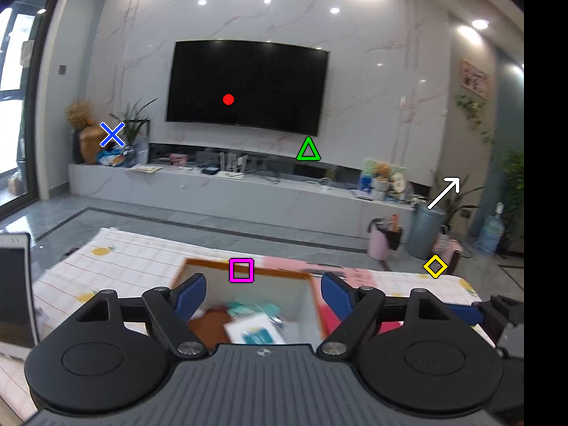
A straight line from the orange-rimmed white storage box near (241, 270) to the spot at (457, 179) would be 8 feet long.
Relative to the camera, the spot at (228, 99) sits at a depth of 5 feet.
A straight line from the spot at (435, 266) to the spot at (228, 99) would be 6 feet long.
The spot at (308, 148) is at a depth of 6 feet.
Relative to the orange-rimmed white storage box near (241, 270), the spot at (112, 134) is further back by 5 feet.
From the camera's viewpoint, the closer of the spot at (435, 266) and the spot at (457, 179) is the spot at (435, 266).
